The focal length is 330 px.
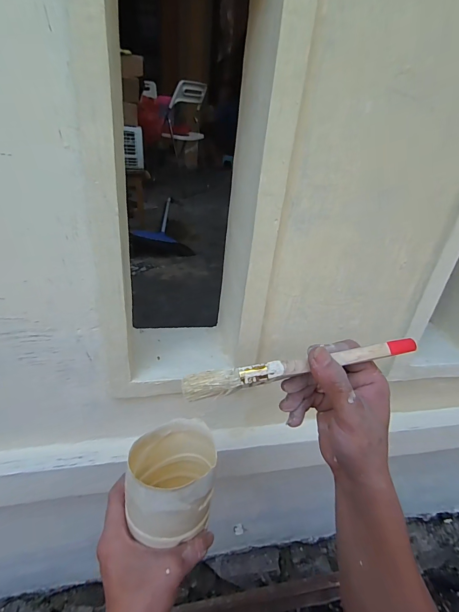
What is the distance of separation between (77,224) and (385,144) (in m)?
0.348

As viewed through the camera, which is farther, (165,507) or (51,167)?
(51,167)

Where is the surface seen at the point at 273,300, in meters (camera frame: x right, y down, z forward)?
(0.059, -0.008, 0.445)

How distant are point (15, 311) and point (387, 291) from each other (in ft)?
1.591

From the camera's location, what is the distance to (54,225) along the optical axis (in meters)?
0.352

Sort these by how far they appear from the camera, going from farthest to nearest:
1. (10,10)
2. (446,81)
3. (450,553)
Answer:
1. (450,553)
2. (446,81)
3. (10,10)

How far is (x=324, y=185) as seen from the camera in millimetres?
386

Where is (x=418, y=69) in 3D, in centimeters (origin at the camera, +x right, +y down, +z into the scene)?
(19.5, -24.5, 34.5)

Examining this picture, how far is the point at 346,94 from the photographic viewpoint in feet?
1.126

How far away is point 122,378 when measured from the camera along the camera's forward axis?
1.497 ft

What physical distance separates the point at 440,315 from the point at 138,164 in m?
1.591

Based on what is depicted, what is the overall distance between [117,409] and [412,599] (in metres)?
0.392

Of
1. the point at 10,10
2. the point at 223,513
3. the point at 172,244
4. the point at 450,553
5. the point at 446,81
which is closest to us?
the point at 10,10

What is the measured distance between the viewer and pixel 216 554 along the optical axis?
0.761 m

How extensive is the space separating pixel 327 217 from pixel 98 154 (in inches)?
10.30

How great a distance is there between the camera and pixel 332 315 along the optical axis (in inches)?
19.12

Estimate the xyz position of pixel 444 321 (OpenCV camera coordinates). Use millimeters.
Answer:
(420, 30, 652)

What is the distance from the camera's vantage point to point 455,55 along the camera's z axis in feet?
1.130

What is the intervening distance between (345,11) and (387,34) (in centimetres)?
5.0

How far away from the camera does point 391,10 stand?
0.317m

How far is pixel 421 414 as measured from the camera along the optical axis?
26.33 inches

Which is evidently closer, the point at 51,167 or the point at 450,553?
the point at 51,167
